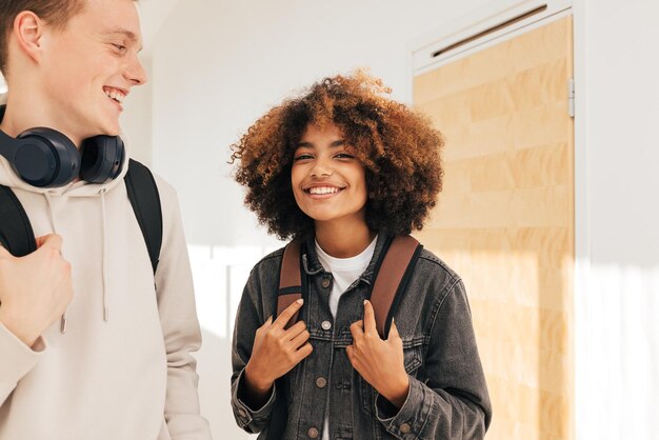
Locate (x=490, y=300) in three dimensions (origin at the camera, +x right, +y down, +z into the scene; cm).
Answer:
(65, 32, 248)

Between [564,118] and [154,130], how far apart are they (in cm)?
626

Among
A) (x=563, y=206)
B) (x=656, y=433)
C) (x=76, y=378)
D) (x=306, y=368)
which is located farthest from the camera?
(x=563, y=206)

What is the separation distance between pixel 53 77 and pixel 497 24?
1810mm

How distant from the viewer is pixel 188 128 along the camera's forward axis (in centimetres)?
625

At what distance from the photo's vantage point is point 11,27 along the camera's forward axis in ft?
3.58

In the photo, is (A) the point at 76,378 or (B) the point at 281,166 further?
(B) the point at 281,166

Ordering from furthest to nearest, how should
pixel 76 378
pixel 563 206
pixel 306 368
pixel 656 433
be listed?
pixel 563 206 → pixel 656 433 → pixel 306 368 → pixel 76 378

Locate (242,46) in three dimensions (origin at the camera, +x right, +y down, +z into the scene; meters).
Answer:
(-0.69, -1.37, 4.89)

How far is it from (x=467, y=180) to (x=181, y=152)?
4.47 meters

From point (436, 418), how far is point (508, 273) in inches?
47.4

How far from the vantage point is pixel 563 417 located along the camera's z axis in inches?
81.8

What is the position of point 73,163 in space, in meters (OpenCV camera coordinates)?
(-0.43, -0.09, 1.04)

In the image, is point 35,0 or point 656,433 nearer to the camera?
point 35,0

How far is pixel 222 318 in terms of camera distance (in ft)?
16.8

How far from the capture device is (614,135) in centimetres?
191

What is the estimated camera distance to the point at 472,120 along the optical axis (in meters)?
2.58

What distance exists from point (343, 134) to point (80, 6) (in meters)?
0.62

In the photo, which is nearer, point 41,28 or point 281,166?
point 41,28

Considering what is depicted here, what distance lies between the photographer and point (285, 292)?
4.77ft

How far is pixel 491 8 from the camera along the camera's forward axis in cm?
240

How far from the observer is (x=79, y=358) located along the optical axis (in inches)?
41.3

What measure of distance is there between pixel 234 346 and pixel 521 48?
154 cm
